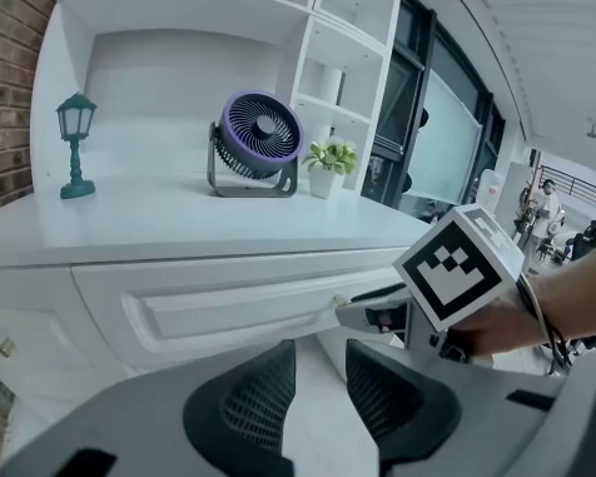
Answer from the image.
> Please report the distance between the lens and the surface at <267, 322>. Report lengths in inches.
Somewhere near 8.2 inches.
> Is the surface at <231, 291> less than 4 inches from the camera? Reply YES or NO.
NO
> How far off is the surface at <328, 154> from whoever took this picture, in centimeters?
39.8 centimeters from the camera.
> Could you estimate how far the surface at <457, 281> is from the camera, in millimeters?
I'd estimate 97 millimeters.
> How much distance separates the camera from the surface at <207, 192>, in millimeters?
Maybe 336 millimeters.
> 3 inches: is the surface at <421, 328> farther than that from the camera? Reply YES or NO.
YES
